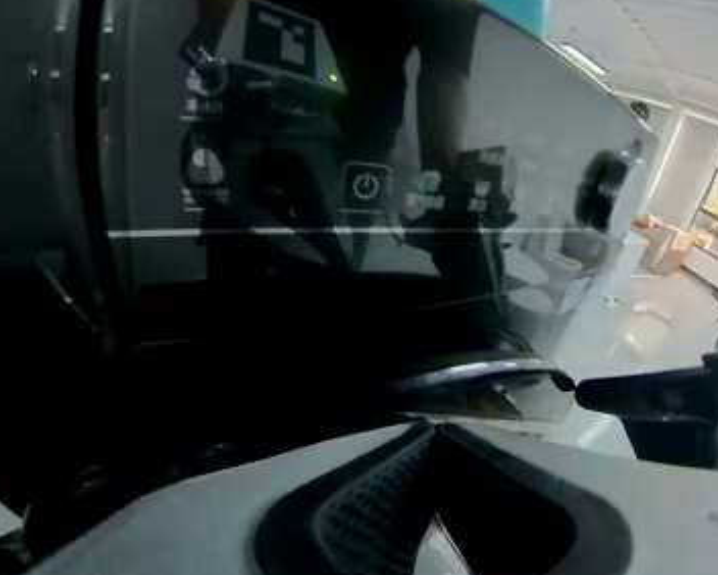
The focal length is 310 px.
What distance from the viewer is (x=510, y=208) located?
0.451ft

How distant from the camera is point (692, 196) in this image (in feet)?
9.255

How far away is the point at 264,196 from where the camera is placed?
10.8cm

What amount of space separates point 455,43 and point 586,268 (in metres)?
0.218

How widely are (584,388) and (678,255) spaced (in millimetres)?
4755

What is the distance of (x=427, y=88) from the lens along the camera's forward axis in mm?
92

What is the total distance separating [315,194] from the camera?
4.39 inches

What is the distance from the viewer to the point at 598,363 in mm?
1520

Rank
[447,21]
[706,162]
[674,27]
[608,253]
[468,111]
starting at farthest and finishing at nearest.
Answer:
[706,162] → [674,27] → [608,253] → [468,111] → [447,21]

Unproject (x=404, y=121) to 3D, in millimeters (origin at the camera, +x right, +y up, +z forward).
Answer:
(14, 57, 96)

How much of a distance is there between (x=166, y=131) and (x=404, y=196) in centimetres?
8.5

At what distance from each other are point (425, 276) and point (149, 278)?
0.110 meters

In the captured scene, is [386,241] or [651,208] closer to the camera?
[386,241]

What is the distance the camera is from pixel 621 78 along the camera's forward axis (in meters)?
3.326

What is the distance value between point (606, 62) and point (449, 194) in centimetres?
586.7

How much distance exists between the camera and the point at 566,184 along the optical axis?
146 mm

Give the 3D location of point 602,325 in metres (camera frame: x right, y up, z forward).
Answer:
(1.809, -0.312, 1.857)

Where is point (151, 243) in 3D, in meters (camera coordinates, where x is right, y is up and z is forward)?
(-0.073, 0.014, 0.103)

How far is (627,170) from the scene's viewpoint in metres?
0.145

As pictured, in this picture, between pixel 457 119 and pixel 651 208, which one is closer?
pixel 457 119

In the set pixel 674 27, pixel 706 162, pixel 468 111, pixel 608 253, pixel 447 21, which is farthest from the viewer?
pixel 706 162

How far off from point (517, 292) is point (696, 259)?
5.307 m

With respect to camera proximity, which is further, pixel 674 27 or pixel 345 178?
pixel 674 27
